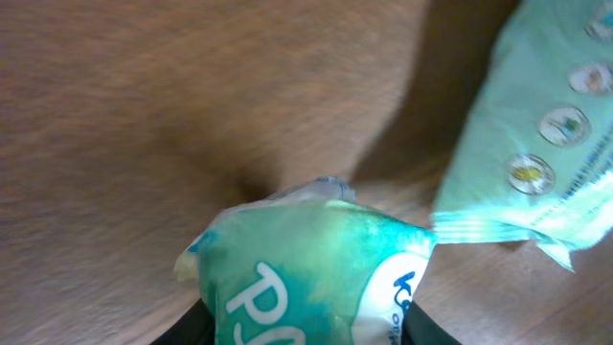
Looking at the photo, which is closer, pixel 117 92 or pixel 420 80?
pixel 117 92

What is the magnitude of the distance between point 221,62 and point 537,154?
0.11 meters

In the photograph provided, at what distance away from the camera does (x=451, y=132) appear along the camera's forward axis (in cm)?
13.1

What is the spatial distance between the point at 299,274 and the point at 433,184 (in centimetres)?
9.2

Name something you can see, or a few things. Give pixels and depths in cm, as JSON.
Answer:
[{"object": "small teal-and-white pouch", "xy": [306, 279], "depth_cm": 6.0}]

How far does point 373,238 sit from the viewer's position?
0.207ft

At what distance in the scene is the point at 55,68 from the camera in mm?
93

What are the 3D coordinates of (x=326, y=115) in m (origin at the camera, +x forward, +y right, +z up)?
(0.115, 0.007, 0.021)

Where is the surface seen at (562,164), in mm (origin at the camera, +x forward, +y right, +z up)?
(95, 79, 3)

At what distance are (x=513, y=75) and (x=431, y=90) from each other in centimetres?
2.8

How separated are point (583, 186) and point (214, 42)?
0.12 meters

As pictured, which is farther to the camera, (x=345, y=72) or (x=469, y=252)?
(x=469, y=252)

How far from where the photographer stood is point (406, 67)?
120 mm

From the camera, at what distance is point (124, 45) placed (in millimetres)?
97

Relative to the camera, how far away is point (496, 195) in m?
0.10

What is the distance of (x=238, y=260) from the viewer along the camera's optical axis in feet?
0.21

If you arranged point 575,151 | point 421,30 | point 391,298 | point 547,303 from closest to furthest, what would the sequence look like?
1. point 391,298
2. point 575,151
3. point 421,30
4. point 547,303

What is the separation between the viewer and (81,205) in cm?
10.0
